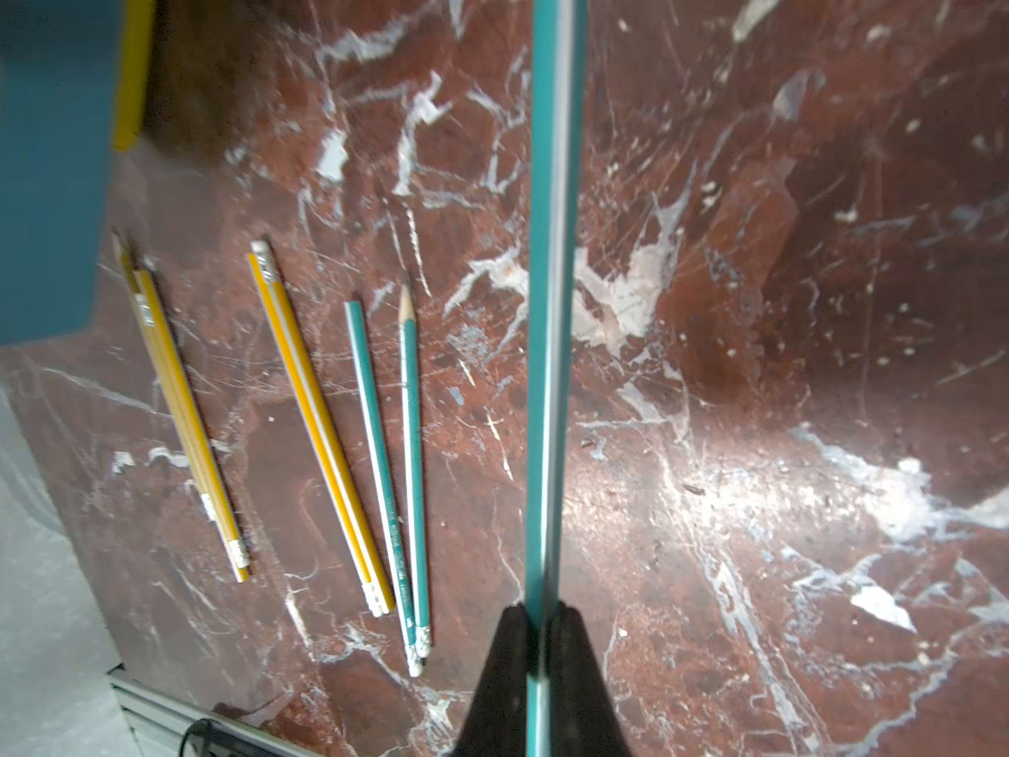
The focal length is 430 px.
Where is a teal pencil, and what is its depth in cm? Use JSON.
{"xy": [356, 322], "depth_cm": 19.0}
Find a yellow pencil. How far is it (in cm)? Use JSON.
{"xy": [145, 303], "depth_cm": 26.5}
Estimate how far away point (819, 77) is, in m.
0.107
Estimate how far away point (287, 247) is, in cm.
20.5
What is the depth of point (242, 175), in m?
0.206
